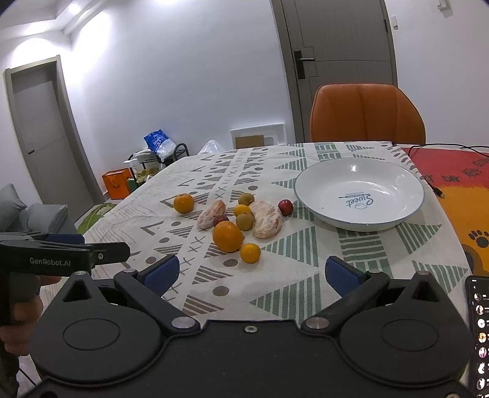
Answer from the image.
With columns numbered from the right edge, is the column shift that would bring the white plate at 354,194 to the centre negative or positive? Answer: positive
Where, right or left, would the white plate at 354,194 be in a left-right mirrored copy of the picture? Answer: left
